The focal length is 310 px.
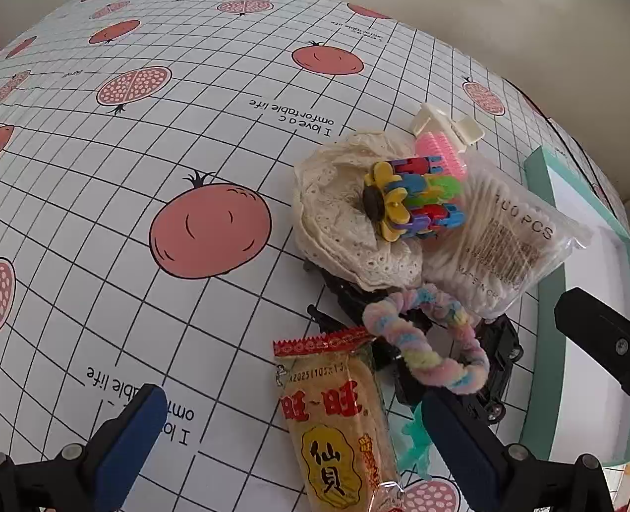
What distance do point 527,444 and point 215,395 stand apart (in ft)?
0.628

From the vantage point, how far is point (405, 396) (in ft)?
0.409

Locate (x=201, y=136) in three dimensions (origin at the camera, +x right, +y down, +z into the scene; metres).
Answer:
(-0.073, -0.082, 0.183)

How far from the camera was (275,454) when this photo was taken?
0.121 m

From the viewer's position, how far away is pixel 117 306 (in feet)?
0.433

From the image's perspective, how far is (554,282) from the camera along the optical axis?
177 mm

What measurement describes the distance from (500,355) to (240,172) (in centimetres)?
18.1

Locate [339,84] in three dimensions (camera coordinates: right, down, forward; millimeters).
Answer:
(23, -147, 231)

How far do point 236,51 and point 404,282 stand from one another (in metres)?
0.251

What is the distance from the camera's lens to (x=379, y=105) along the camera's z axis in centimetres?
22.9

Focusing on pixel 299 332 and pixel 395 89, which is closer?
pixel 299 332

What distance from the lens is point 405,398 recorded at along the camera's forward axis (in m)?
0.126

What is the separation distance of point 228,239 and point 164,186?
55 mm

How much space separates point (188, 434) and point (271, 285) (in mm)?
86

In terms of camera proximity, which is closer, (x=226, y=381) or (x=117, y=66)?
(x=226, y=381)

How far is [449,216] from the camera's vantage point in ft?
0.392

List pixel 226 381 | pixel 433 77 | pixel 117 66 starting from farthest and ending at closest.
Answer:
pixel 433 77 > pixel 117 66 > pixel 226 381

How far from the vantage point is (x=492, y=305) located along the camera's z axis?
0.119 metres

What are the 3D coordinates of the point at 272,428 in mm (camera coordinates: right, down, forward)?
(-19, 81, 126)

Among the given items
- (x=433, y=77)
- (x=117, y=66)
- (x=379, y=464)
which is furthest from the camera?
(x=433, y=77)

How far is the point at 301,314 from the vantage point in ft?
0.494

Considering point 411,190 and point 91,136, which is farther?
point 91,136

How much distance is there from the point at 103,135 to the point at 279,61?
6.24 inches
